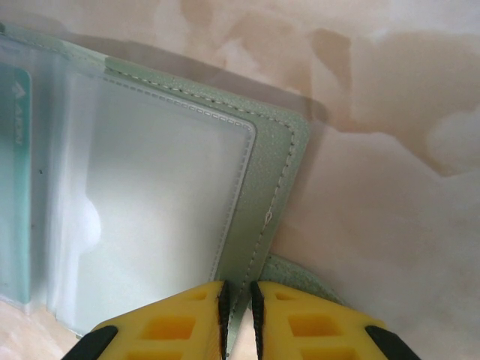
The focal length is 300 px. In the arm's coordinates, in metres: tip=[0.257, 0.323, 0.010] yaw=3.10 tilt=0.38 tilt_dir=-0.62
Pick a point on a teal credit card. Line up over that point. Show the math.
Teal credit card: at (16, 80)
Where the gripper would land: (242, 294)
Offset right in the picture ≈ -0.073 m
Offset up in the picture ≈ 0.067 m
Picture right, in the arm's axes = (cos(yaw), sin(yaw)) = (cos(3.10), sin(3.10)) = (-0.999, 0.042)
Picture up, in the arm's axes = (-sin(yaw), cos(yaw)) = (-0.042, -0.999)
Move = offset right × picture right + offset up × picture up = -0.073 × (-0.999, 0.042) + 0.067 × (-0.042, -0.999) = (0.070, -0.070) m
Target = tip + move = (0.257, 0.323) + (0.070, -0.070) = (0.327, 0.253) m
Distance to move = √(0.070² + (-0.070)²) = 0.099 m
Lined up before moving (within 0.02 m)? 0.099 ≥ 0.02, so no
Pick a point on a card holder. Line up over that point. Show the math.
Card holder: at (157, 175)
Where the gripper would land: (242, 294)
Offset right in the picture ≈ -0.026 m
Offset up in the picture ≈ 0.038 m
Picture right, in the arm's axes = (cos(yaw), sin(yaw)) = (cos(3.10), sin(3.10)) = (-0.999, 0.042)
Picture up, in the arm's axes = (-sin(yaw), cos(yaw)) = (-0.042, -0.999)
Move = offset right × picture right + offset up × picture up = -0.026 × (-0.999, 0.042) + 0.038 × (-0.042, -0.999) = (0.024, -0.039) m
Target = tip + move = (0.257, 0.323) + (0.024, -0.039) = (0.281, 0.284) m
Distance to move = √(0.024² + (-0.039)²) = 0.046 m
Lined up before moving (within 0.02 m)? 0.046 ≥ 0.02, so no
